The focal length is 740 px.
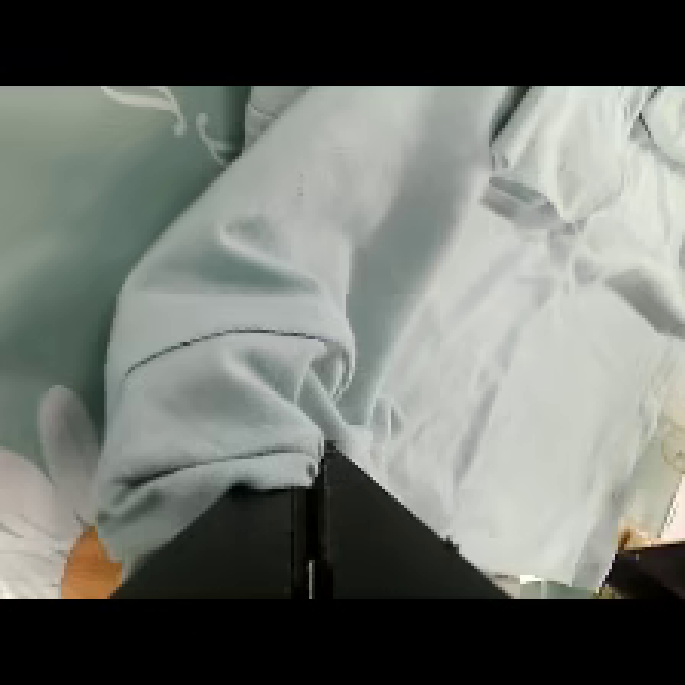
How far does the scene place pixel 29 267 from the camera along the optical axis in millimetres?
158

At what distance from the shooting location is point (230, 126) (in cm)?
18.6

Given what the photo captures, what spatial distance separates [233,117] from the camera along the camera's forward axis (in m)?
0.186

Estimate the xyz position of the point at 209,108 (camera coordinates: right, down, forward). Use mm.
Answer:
(-27, -60, 180)

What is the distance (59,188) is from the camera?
0.518 feet

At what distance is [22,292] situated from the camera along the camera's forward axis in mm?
158

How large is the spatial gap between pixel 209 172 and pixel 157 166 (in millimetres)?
16

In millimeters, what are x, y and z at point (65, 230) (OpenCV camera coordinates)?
(-56, -27, 161)

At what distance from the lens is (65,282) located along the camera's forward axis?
164 mm

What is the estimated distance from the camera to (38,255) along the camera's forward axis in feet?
0.520

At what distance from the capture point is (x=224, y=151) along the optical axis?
0.187 metres

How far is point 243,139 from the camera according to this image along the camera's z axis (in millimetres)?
190

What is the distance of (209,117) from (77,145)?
0.036 m

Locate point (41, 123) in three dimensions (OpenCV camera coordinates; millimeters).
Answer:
(-57, -48, 152)
